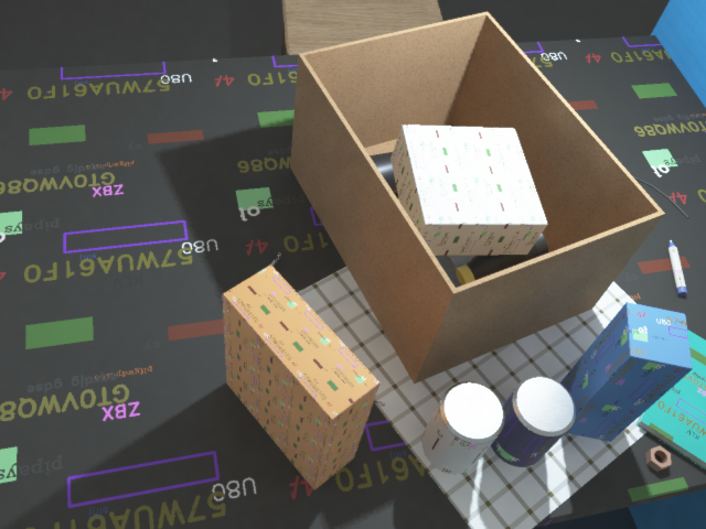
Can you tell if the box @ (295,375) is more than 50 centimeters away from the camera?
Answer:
yep
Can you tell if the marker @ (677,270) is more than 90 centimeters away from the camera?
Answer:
yep
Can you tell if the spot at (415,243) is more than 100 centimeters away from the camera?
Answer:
nope
